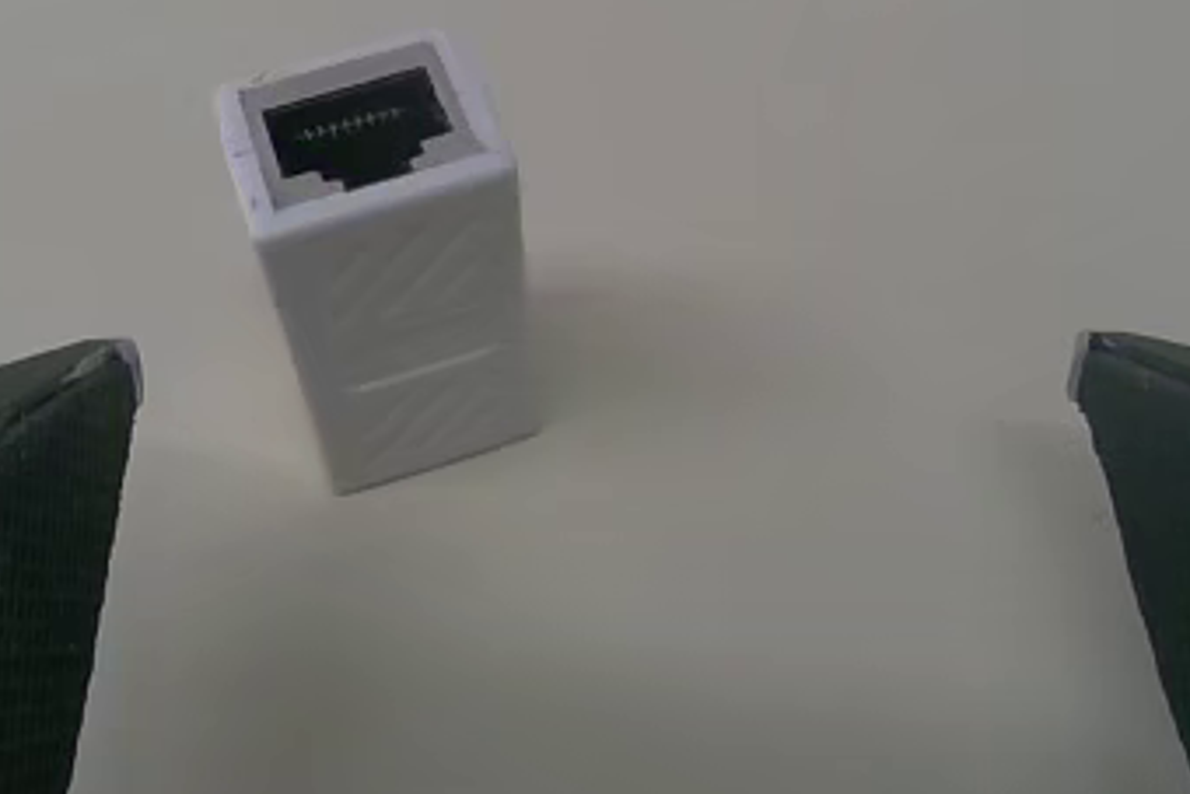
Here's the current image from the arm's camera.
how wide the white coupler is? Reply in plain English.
Just about 1.9 cm.
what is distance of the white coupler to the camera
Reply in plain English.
Roughly 10.1 cm.
